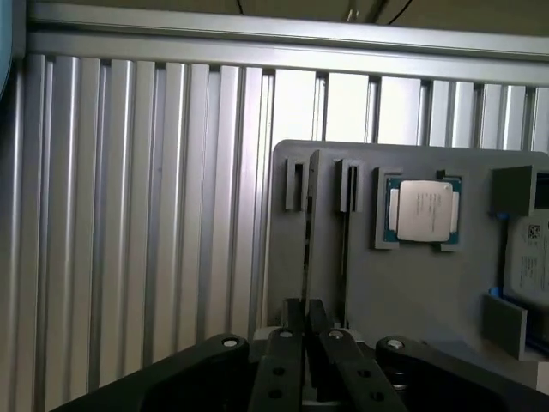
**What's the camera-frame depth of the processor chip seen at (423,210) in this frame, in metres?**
0.232

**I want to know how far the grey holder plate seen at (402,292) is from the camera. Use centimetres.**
24.6

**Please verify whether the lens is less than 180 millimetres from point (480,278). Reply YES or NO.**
NO

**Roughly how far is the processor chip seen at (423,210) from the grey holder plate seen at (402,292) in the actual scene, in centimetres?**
6.2

